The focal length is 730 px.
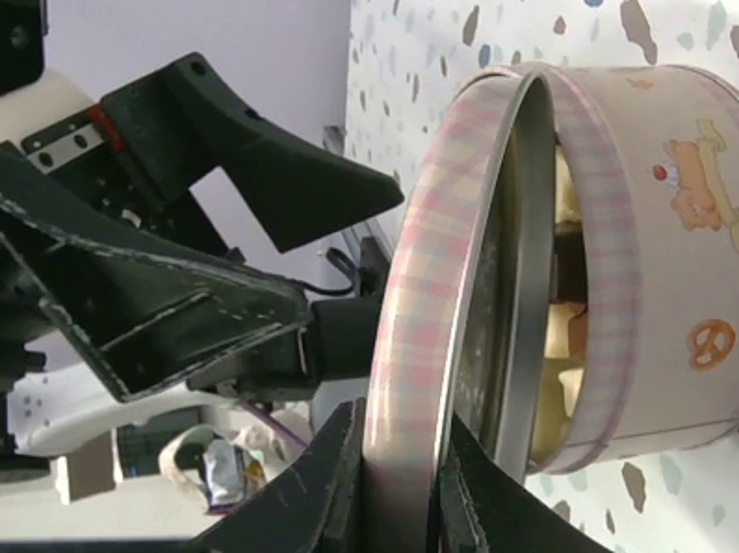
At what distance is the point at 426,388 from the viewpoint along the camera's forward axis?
0.347ft

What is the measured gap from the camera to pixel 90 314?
0.265 m

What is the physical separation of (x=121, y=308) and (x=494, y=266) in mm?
149

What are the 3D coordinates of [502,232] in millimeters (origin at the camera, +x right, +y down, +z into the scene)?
(33, -11, 183)

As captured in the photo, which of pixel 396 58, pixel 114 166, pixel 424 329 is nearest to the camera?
pixel 424 329

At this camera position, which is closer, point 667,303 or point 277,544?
point 277,544

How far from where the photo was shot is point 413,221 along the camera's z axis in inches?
4.55

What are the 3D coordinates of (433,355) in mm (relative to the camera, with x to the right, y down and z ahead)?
(9, 12, 106)

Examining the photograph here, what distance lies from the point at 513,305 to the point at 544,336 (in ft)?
0.046

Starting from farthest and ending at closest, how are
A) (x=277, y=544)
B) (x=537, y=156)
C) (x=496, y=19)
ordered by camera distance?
(x=496, y=19) → (x=537, y=156) → (x=277, y=544)

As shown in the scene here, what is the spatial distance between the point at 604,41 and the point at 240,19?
1.590 feet

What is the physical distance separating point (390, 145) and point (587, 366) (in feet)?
1.348

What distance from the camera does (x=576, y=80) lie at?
21.0 centimetres

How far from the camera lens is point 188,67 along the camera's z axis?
0.339m

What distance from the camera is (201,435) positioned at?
3.314 ft

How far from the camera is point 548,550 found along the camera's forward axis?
0.074 meters

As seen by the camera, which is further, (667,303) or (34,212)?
(34,212)

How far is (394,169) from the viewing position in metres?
0.569

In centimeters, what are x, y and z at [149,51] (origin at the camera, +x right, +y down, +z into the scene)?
(-19.9, -20.4, 69.1)

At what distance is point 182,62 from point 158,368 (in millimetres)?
145

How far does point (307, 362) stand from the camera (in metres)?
0.514

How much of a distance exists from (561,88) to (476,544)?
0.158m

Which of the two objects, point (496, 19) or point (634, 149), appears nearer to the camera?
point (634, 149)
